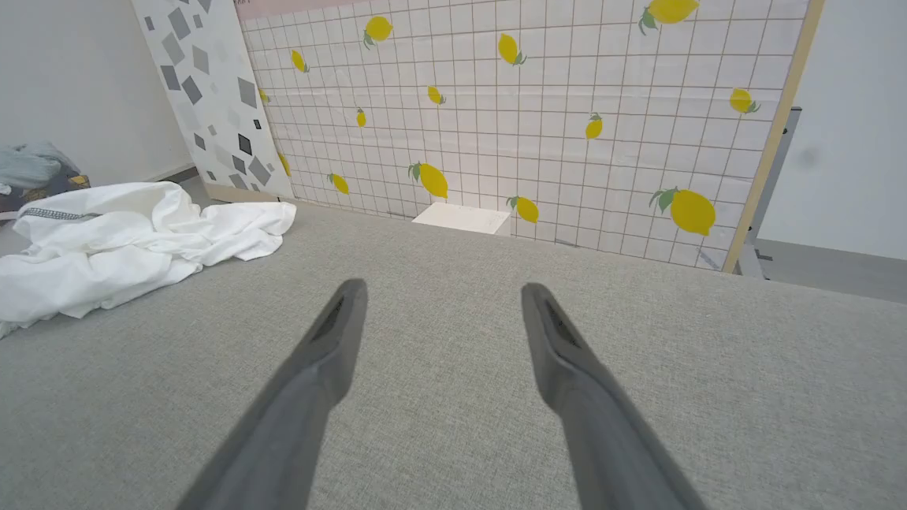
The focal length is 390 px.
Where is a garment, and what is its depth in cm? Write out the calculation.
Position in the image: (124, 239)
Edge pixels: (91, 188), (127, 300)
Size in pixels = √((127 - 91)² + (300 - 188)²) = 118 px
Real size ≈ 11.9 cm
Depth = focal length × real size / size in pixels = 390 × 11.9 / 118 = 39.3 cm
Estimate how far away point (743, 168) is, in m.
0.676
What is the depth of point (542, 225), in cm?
93.3
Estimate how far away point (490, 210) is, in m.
0.984
